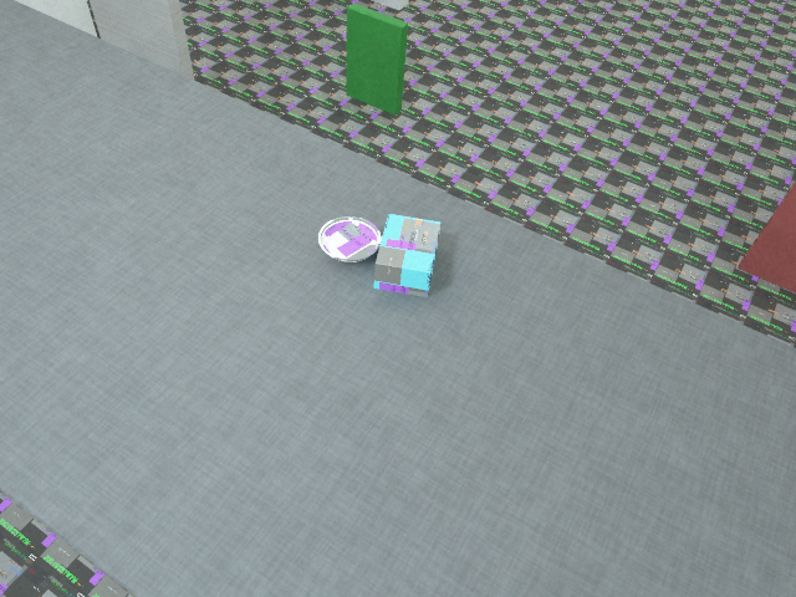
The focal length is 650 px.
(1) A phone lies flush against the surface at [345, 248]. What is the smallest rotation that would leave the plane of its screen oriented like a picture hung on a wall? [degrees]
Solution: 90 deg
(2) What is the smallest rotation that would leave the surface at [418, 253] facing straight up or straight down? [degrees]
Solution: 0 deg
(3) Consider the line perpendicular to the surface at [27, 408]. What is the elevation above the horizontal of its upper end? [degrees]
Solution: 90 deg
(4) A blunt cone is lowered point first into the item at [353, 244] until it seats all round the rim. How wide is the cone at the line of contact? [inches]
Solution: 3.1in
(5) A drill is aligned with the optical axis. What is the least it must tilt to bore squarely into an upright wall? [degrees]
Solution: 50 deg
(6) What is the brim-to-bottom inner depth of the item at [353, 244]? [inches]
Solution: 0.6in
